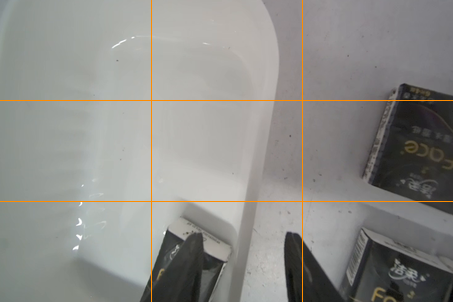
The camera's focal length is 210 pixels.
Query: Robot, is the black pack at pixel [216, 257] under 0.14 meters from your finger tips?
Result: Yep.
